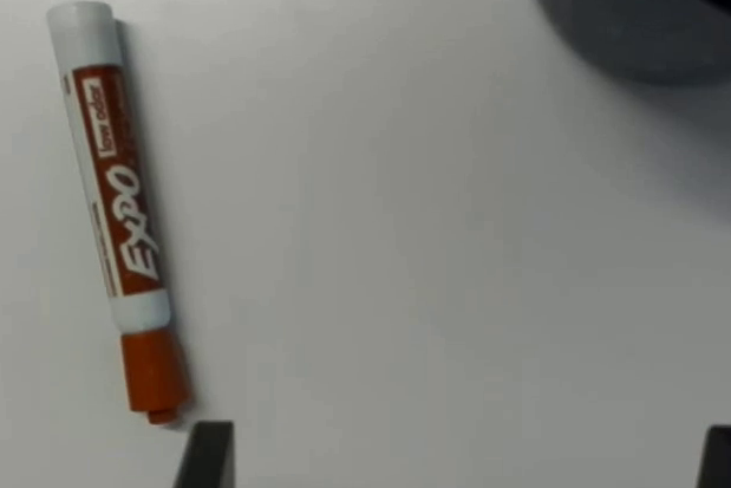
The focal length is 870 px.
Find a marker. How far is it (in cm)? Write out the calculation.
Pixel: (113, 200)
Edges: (80, 1), (164, 424)
Span in the image = √((164 - 80)² + (424 - 1)²) = 431 px
True span ≈ 12.2 cm
Distance from the camera = focal length · true span / span in the image = 870 · 12.2 / 431 = 24.6 cm
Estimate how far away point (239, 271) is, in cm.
25.9
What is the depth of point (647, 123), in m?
0.242
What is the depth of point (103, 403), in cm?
27.0
